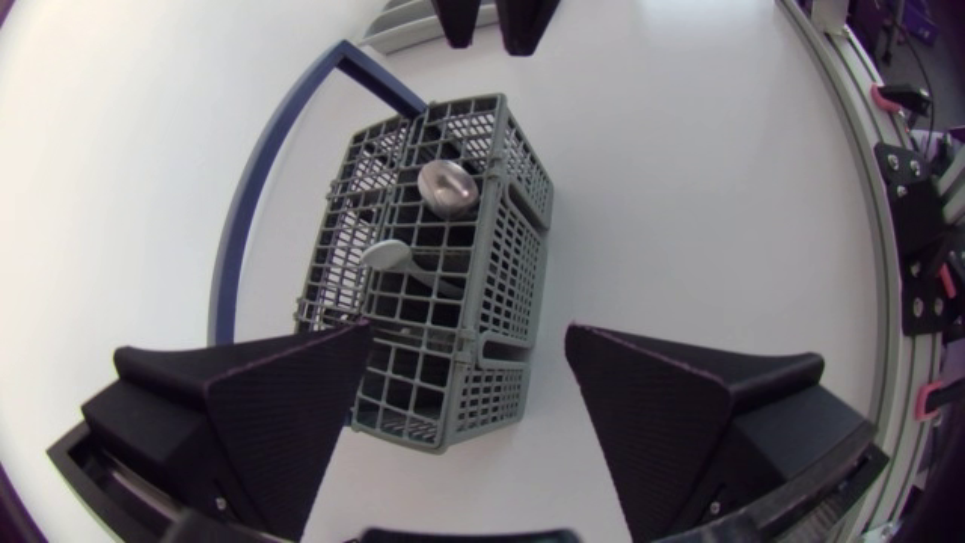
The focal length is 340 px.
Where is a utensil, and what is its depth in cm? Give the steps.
Location: (447, 186)
Edge pixels: (423, 165), (468, 210)
Size in the image = sqrt((468 - 423)^2 + (210 - 165)^2) = 64 px
Physical size ≈ 3.4 cm
Depth = focal length * physical size / size in the image = 340 * 3.4 / 64 = 18.1 cm
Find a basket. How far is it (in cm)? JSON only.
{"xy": [447, 376], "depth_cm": 16.7}
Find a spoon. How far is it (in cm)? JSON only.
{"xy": [386, 255], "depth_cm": 18.6}
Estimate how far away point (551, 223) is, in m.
0.292
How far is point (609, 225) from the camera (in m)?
0.265
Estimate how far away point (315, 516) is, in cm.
29.8
